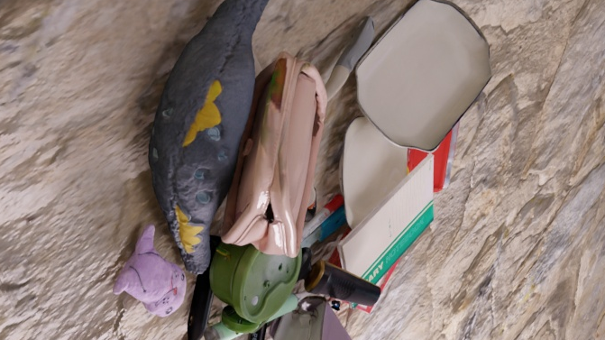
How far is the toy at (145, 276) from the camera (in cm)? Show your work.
Opposite edges: (153, 225), (115, 294)
True size ≈ 8.5 cm
Size in the image = sqrt((153 - 115)^2 + (294 - 225)^2) = 79 px
Focal length ≈ 830 px
Depth = focal length * true size / size in the image = 830 * 8.5 / 79 = 89.3 cm
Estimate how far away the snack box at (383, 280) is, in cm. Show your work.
Opposite edges: (333, 249), (389, 283)
True size ≈ 9.8 cm
Size in the image = sqrt((389 - 333)^2 + (283 - 249)^2) = 66 px
Depth = focal length * true size / size in the image = 830 * 9.8 / 66 = 123.2 cm
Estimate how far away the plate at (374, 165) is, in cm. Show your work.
Opposite edges: (358, 117), (358, 224)
True size ≈ 15.2 cm
Size in the image = 224 - 117 = 107 px
Depth = focal length * true size / size in the image = 830 * 15.2 / 107 = 117.9 cm
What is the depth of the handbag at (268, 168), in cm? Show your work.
Opposite edges: (307, 63), (260, 251)
True size ≈ 19.4 cm
Size in the image = sqrt((307 - 260)^2 + (251 - 63)^2) = 194 px
Depth = focal length * true size / size in the image = 830 * 19.4 / 194 = 83.0 cm
